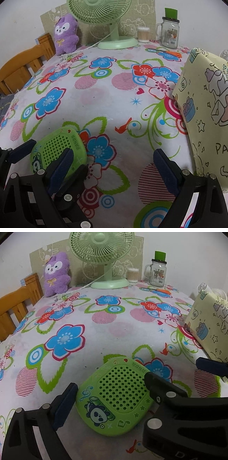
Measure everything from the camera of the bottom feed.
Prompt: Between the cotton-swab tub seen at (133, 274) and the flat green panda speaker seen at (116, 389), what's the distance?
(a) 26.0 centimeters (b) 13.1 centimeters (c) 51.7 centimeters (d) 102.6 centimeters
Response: (c) 51.7 centimeters

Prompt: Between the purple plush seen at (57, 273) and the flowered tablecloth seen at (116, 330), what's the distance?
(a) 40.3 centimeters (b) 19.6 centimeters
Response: (a) 40.3 centimeters

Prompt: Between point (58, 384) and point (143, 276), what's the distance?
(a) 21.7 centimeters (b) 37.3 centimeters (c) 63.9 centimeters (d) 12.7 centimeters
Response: (c) 63.9 centimeters

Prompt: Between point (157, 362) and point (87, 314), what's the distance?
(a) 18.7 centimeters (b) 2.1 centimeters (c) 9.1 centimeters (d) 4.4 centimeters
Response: (a) 18.7 centimeters

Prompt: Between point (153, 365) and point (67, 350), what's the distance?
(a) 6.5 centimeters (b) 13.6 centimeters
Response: (b) 13.6 centimeters

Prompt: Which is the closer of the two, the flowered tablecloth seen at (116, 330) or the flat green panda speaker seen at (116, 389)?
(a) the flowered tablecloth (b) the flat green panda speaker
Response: (b) the flat green panda speaker

